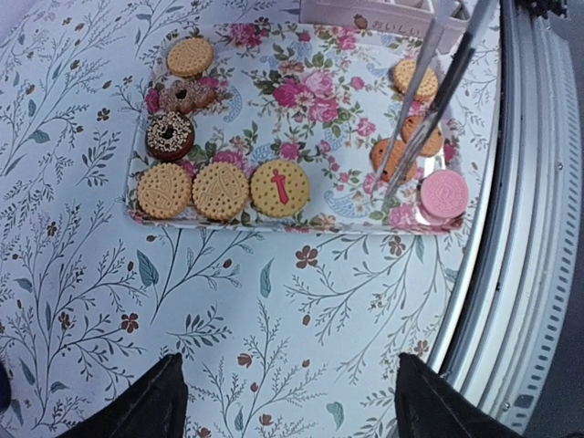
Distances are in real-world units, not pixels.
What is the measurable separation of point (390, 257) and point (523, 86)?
0.298m

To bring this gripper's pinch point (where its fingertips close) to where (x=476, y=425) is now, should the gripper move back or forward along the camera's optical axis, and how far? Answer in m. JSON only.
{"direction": "back", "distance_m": 0.044}

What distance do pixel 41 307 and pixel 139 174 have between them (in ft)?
0.560

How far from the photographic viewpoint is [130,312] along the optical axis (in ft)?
0.773

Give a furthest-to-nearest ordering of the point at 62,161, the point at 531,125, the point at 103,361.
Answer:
1. the point at 531,125
2. the point at 62,161
3. the point at 103,361

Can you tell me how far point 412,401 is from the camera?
0.077 m

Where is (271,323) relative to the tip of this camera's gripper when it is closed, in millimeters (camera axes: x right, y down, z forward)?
(-15, 34, 144)

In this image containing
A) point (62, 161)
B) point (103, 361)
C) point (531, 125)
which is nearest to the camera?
point (103, 361)

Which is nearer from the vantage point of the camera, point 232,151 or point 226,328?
point 226,328

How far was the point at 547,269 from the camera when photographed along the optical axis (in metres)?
0.249

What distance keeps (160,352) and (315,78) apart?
284 mm

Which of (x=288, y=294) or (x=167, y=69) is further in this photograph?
(x=167, y=69)

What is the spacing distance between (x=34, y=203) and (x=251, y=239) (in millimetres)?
240

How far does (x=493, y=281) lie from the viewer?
250 millimetres

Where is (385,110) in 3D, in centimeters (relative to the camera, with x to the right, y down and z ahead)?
(9.1, -9.9, 27.4)

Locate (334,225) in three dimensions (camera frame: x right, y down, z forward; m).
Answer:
(0.036, 0.008, 0.246)

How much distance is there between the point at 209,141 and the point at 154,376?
8.71 inches

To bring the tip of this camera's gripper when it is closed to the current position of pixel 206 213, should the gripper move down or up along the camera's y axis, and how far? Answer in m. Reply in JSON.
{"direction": "up", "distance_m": 0.054}

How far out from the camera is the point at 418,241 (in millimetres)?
255

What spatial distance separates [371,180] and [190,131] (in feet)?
0.527

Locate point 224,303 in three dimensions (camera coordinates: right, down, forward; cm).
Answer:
(-5.3, 7.1, 24.0)

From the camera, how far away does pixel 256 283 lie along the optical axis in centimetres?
24.4

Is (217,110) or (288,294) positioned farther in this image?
(217,110)

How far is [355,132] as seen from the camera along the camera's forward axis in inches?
10.55

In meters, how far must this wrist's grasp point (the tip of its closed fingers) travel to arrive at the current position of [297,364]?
0.154

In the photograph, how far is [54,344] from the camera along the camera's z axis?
0.225 m

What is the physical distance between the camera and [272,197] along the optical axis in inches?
9.78
